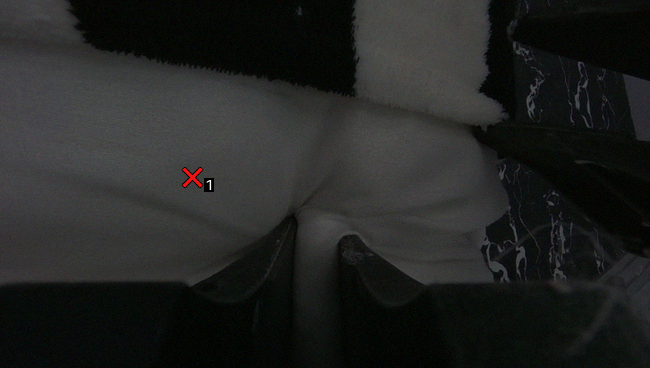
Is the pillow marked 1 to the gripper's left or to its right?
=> Left
